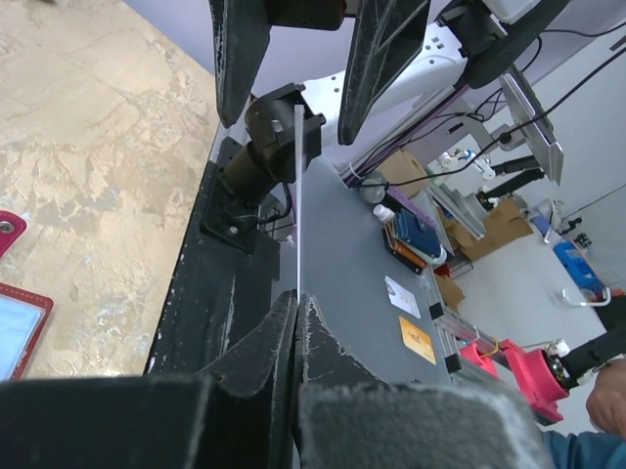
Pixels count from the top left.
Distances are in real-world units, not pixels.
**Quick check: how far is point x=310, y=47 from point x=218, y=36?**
0.564m

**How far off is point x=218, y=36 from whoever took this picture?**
0.160m

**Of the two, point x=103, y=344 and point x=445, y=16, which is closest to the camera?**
Point x=103, y=344

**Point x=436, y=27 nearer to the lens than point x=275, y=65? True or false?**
True

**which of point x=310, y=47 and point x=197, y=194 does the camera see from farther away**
Point x=310, y=47

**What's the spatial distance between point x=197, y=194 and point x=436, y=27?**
0.342m

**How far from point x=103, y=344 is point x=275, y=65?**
0.568m

